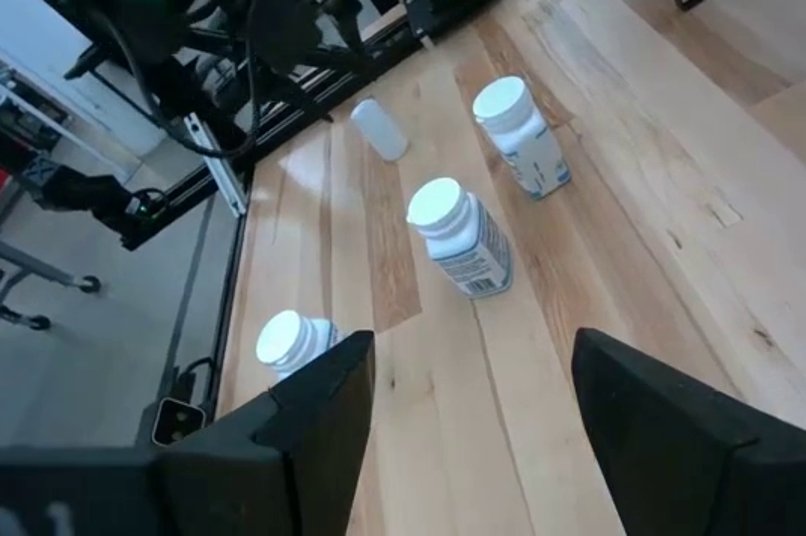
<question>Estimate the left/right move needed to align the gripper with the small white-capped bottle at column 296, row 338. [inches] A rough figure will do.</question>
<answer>left by 4</answer>
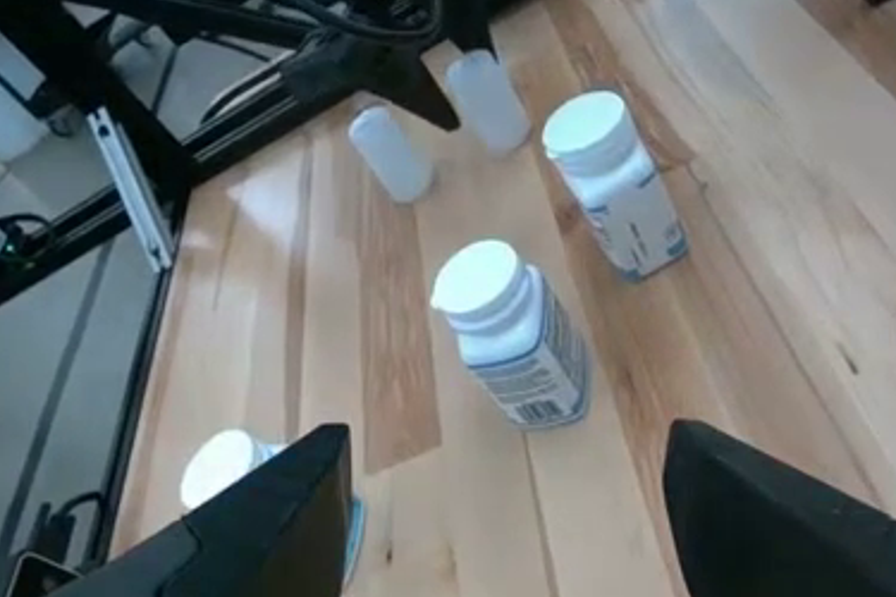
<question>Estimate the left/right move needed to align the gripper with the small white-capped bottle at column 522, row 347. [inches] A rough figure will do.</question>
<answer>right by 1</answer>
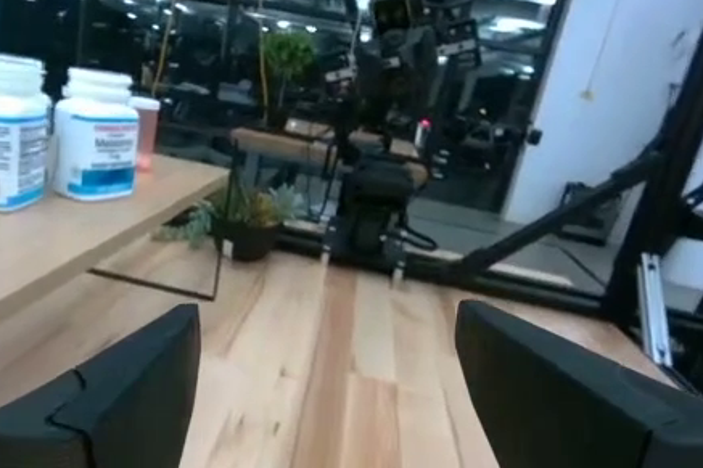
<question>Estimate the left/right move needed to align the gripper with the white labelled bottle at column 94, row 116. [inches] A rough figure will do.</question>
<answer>left by 5</answer>
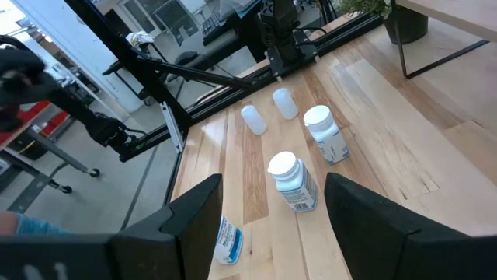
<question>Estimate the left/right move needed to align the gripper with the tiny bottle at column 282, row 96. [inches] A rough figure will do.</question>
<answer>right by 2</answer>
